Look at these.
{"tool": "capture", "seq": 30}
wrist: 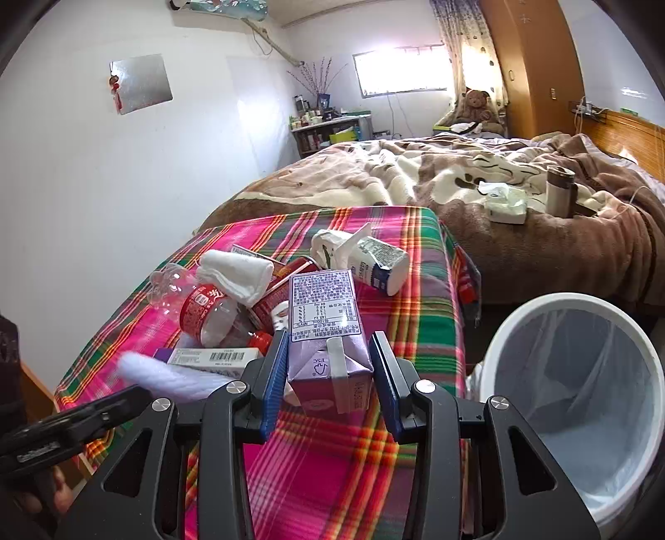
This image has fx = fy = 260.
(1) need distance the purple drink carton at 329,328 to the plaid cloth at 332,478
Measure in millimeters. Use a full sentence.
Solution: The direct distance between the purple drink carton at 329,328 and the plaid cloth at 332,478 works out to 110 millimeters.
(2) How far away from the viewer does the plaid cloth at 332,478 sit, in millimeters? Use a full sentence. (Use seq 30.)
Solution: From where the picture was taken, the plaid cloth at 332,478 is about 129 millimeters away.
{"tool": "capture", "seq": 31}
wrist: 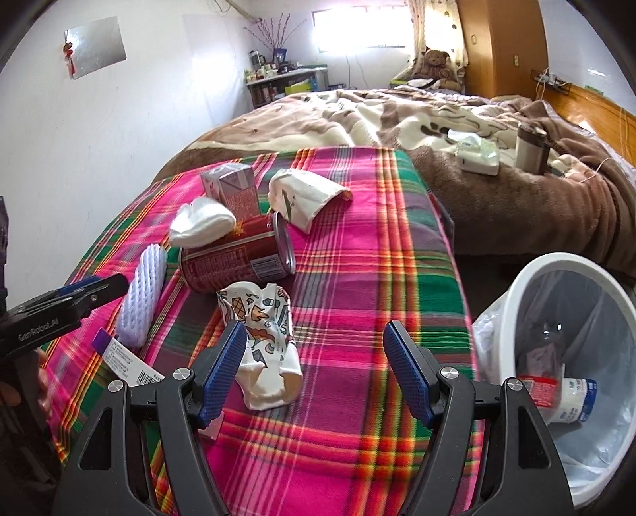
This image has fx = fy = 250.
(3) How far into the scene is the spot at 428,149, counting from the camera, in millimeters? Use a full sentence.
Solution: The image puts the spot at 428,149 at a depth of 465 millimeters.
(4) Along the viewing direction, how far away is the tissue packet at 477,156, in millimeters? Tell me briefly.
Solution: The depth of the tissue packet at 477,156 is 379 millimeters.
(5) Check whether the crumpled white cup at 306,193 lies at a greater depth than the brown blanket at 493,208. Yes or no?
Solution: No.
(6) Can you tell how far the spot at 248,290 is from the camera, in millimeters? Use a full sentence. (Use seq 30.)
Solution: The spot at 248,290 appears at a camera distance of 224 millimeters.
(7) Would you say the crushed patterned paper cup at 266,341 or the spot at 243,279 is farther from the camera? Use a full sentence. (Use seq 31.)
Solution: As for the crushed patterned paper cup at 266,341 and the spot at 243,279, the farther away is the spot at 243,279.
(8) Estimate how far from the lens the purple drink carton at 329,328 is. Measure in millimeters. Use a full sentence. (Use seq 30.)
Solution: The purple drink carton at 329,328 lies at roughly 114 millimeters from the camera.
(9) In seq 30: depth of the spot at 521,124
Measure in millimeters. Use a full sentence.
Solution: Seen from the camera, the spot at 521,124 lies at a depth of 1364 millimeters.
